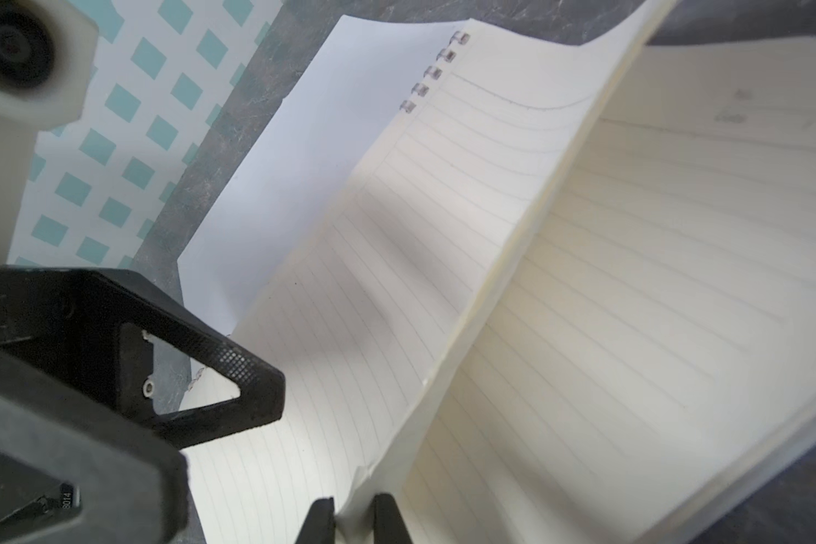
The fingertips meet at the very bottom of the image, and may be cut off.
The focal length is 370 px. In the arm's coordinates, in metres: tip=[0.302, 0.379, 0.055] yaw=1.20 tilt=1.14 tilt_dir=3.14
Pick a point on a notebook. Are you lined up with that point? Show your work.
Notebook: at (568, 321)
Spot straight below the gripper: (355, 529)
Gap right in the picture ≈ 0.057 m
Gap up in the picture ≈ 0.054 m
Picture right, in the arm's axes = (cos(yaw), sin(yaw)) = (cos(1.20), sin(1.20)) = (0.362, 0.932)
Picture up, in the arm's axes = (-sin(yaw), cos(yaw)) = (-0.932, 0.362)
Move = gap right × picture right + gap up × picture up = 0.057 × (0.362, 0.932) + 0.054 × (-0.932, 0.362) = (-0.030, 0.073) m
Target = tip + move = (0.302, 0.379) + (-0.030, 0.073) = (0.272, 0.452) m
Length of the move = √((-0.030)² + 0.073²) = 0.079 m
Lined up (within 0.02 m)? 0.079 ≥ 0.02, so no
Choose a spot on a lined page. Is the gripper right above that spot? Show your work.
Lined page: at (693, 305)
Spot straight below the gripper: (355, 529)
Gap right in the picture ≈ 0.085 m
Gap up in the picture ≈ 0.048 m
Picture right, in the arm's axes = (cos(yaw), sin(yaw)) = (cos(1.20), sin(1.20)) = (0.362, 0.932)
Picture up, in the arm's axes = (-sin(yaw), cos(yaw)) = (-0.932, 0.362)
Move = gap right × picture right + gap up × picture up = 0.085 × (0.362, 0.932) + 0.048 × (-0.932, 0.362) = (-0.014, 0.097) m
Target = tip + move = (0.302, 0.379) + (-0.014, 0.097) = (0.288, 0.476) m
Length of the move = √((-0.014)² + 0.097²) = 0.098 m
Lined up (within 0.02 m)? 0.098 ≥ 0.02, so no
